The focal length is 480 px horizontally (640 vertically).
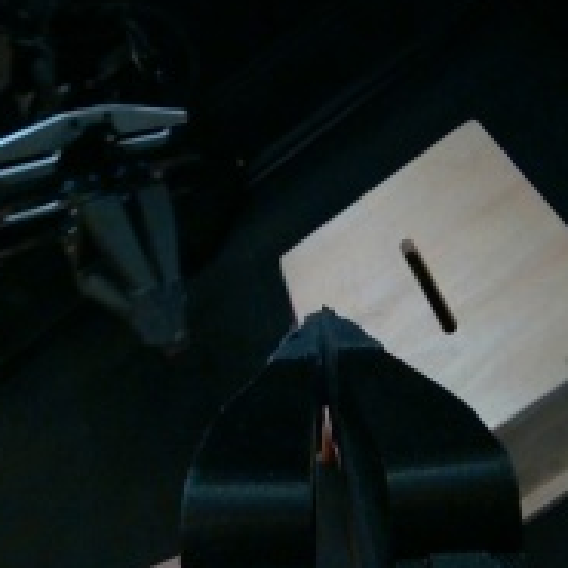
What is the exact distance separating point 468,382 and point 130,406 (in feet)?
0.990

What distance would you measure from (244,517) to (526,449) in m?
0.178

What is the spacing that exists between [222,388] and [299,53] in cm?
29.9

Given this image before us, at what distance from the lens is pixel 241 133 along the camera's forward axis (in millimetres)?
500

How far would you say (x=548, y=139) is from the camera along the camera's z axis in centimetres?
36.3

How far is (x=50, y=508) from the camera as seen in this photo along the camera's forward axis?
40.0 cm

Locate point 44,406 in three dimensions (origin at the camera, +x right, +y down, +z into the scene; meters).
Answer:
(-0.225, 0.086, 0.459)

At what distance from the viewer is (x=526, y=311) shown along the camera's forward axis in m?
0.204

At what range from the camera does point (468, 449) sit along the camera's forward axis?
76 millimetres

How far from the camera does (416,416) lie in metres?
0.085

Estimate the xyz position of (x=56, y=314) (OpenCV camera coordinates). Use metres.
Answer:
(-0.232, 0.023, 0.500)

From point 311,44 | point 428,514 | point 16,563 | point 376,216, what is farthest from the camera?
point 311,44

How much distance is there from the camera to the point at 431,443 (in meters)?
0.078

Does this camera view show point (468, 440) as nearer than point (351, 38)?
Yes

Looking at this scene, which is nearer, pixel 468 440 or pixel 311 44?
pixel 468 440

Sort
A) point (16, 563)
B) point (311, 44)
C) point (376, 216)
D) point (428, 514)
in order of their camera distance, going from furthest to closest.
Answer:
point (311, 44) > point (16, 563) > point (376, 216) > point (428, 514)

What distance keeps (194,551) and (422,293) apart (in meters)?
0.178

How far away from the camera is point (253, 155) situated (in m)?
0.476

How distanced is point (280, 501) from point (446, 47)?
17.82 inches

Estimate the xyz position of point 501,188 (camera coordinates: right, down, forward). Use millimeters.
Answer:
(110, -36, 239)

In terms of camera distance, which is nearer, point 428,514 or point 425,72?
point 428,514

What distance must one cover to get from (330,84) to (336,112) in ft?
0.127

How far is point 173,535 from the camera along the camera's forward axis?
339mm
